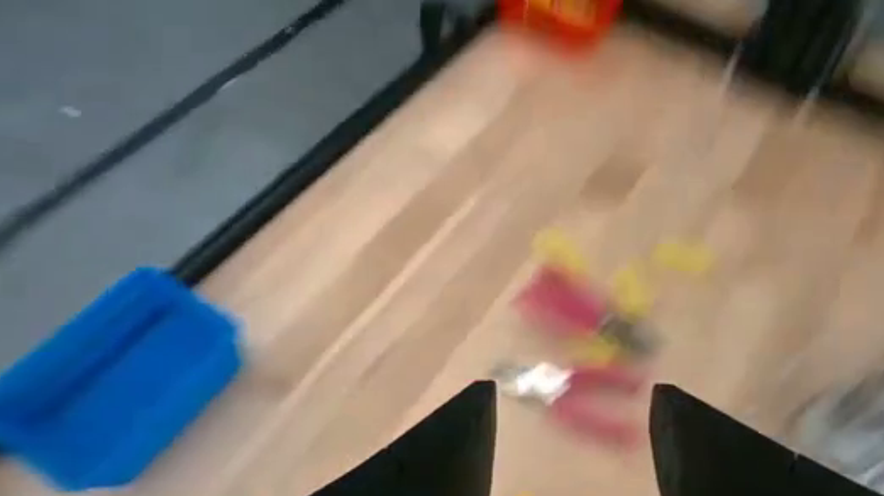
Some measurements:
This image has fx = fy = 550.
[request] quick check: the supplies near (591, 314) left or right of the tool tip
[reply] Right
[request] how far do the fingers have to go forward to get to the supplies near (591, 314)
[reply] 39.5 cm
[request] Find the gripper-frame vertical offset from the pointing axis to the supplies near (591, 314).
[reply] Down: 12.7 cm
